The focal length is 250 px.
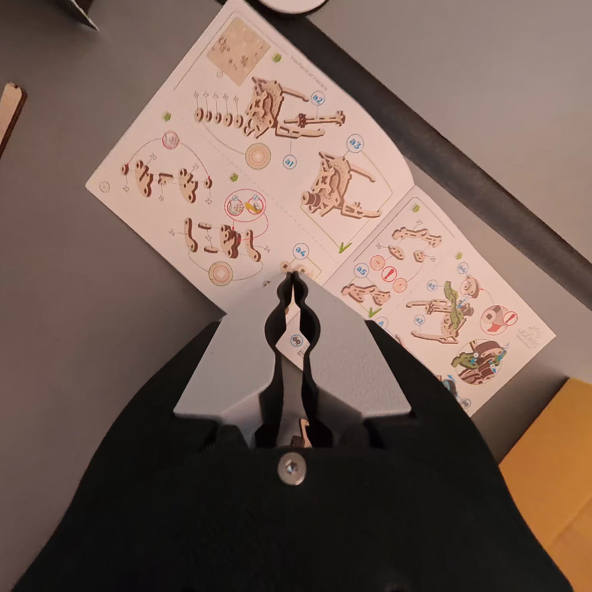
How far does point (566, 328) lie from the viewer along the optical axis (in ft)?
0.600

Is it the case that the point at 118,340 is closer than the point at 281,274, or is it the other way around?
the point at 281,274

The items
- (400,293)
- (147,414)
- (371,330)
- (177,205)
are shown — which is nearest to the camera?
(147,414)

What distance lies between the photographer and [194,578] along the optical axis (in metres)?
0.038

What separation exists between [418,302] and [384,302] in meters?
0.025

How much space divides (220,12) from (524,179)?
213 mm

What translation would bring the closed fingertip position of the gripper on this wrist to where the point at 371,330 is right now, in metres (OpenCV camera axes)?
(0.029, 0.026, -0.062)

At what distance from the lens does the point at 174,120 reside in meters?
0.144

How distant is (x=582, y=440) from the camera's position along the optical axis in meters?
0.161

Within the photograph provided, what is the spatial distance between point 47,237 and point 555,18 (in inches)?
13.33

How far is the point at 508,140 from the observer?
0.525ft

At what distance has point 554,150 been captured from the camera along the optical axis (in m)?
0.162

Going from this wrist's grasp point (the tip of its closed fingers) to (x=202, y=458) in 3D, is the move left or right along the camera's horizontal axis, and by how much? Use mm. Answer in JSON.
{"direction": "left", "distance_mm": 18}

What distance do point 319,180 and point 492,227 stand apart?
123 millimetres

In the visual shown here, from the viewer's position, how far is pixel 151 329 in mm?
169

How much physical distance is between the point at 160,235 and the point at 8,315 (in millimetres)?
117

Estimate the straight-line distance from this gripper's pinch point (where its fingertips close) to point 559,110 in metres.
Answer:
0.200

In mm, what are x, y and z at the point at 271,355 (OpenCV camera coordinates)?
(-8, 19, 81)

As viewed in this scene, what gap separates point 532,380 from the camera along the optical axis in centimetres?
18.9

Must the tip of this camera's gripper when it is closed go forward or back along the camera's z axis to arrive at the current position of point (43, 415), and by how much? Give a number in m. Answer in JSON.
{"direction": "forward", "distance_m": 0.021}

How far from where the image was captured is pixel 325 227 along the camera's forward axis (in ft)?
0.520

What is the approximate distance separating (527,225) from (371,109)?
5.17 inches

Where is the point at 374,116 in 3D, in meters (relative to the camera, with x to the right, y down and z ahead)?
(0.048, -0.112, 0.154)

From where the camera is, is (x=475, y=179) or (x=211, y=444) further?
(x=475, y=179)

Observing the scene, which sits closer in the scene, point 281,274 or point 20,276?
point 281,274

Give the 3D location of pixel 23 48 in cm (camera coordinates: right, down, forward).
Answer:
(-15.3, -13.8, 13.9)

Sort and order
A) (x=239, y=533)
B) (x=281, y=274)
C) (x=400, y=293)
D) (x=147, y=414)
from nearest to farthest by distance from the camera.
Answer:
(x=239, y=533), (x=147, y=414), (x=281, y=274), (x=400, y=293)
